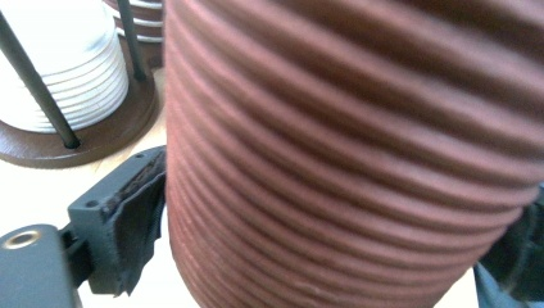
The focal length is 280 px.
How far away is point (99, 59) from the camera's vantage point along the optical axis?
0.474ft

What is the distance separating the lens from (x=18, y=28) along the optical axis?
11.2cm

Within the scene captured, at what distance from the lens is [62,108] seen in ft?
0.476

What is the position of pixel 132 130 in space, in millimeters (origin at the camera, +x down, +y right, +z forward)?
(-15, -88, 175)

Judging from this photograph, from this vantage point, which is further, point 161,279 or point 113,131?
point 113,131

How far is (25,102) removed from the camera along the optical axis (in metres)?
0.137

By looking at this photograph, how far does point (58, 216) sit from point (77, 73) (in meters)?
0.076

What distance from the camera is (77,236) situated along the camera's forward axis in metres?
0.061

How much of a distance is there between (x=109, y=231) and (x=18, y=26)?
0.108 meters

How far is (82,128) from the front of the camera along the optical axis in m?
0.164

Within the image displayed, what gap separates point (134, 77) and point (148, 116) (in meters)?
0.031

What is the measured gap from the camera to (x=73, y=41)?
12.9cm

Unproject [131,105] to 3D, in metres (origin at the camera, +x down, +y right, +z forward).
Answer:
(-0.032, -0.092, 0.181)

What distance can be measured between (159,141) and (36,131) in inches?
2.56

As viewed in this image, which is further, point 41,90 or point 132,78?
point 132,78

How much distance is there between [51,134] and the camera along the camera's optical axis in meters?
0.158

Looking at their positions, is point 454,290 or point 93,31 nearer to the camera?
point 93,31

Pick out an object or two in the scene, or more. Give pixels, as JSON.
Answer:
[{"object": "ribbed cup", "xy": [352, 161]}]
